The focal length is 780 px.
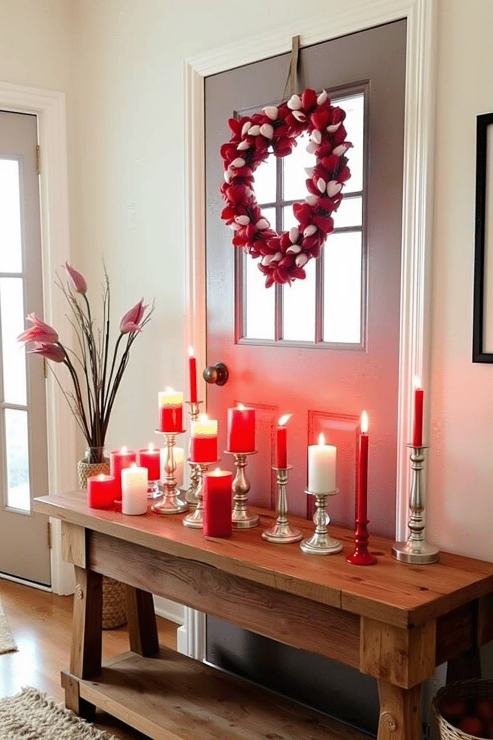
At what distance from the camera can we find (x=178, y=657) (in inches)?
102

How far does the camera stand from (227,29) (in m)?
2.55

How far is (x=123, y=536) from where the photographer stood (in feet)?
7.32

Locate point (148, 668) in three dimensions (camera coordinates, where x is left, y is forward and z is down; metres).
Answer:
(0.32, 2.52, 0.96)

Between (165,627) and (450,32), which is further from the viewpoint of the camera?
(165,627)

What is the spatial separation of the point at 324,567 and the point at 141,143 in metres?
1.79

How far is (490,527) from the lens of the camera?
197 centimetres

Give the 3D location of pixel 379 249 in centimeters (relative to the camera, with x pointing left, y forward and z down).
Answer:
(-37, 216, -33)

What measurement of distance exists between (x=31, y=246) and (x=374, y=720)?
2261mm

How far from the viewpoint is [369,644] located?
1714mm

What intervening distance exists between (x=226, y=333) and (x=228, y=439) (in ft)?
1.40

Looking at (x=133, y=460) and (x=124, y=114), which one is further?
(x=124, y=114)

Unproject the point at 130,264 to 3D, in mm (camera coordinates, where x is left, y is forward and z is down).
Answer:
(454, 3047, -413)

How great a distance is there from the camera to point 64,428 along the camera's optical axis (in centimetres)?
334

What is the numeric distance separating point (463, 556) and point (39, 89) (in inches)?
96.0

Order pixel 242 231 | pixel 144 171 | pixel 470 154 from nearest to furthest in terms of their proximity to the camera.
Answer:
1. pixel 470 154
2. pixel 242 231
3. pixel 144 171

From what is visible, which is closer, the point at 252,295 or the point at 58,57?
the point at 252,295

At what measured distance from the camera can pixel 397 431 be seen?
2.16 metres

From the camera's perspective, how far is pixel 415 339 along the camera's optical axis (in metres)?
2.08

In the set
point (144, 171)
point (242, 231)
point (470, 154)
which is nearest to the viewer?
point (470, 154)

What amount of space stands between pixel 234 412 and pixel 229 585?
0.47m

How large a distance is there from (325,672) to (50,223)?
2064mm

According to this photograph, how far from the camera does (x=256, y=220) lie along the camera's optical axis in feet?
7.63
